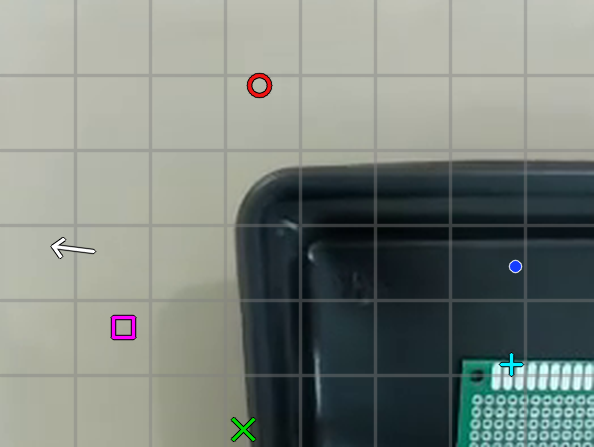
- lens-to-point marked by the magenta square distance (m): 0.158
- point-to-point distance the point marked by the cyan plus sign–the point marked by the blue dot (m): 0.020
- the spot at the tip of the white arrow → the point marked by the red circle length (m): 0.051
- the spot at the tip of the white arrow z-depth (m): 0.157
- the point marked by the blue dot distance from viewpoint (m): 0.159
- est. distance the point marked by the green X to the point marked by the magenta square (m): 0.032
